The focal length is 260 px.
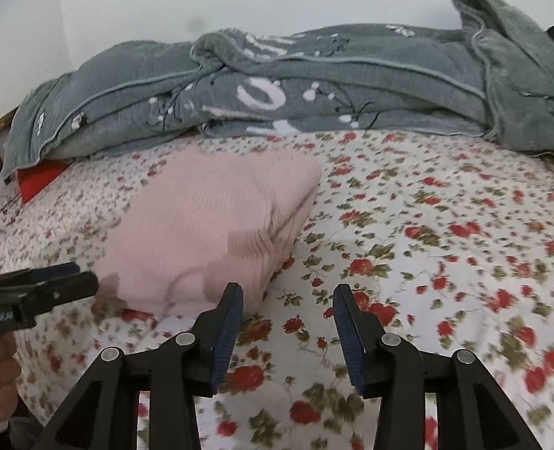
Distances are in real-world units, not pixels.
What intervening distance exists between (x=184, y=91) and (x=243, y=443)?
582mm

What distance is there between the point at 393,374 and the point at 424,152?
15.20 inches

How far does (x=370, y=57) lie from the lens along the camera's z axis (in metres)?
0.375

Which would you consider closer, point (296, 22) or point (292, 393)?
point (292, 393)

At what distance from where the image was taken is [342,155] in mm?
385

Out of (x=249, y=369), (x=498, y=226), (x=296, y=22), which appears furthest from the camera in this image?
(x=296, y=22)

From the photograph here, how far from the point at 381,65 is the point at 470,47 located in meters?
0.228

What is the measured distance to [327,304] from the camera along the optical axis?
182 mm

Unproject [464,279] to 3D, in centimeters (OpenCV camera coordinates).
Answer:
(15.0, 4.4, 16.5)

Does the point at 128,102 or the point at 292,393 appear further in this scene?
the point at 128,102

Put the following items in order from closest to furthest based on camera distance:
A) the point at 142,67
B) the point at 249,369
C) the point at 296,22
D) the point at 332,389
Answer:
the point at 332,389
the point at 249,369
the point at 142,67
the point at 296,22

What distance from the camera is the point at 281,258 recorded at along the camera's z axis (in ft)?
0.708

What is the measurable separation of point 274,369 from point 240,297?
76 mm

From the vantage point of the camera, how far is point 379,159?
1.167 feet

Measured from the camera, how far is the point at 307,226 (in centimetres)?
26.7

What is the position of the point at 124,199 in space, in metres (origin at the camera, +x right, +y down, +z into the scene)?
(-0.274, -0.045, 0.405)

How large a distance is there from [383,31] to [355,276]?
2.141 feet

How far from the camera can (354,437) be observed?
4.32 inches

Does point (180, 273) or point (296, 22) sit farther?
point (296, 22)

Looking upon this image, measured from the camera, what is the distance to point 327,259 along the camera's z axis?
0.221 metres

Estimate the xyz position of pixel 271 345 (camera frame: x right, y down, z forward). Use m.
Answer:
(-0.004, 0.084, 0.167)

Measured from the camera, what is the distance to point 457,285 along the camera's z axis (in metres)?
0.164

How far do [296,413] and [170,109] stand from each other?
22.83 inches
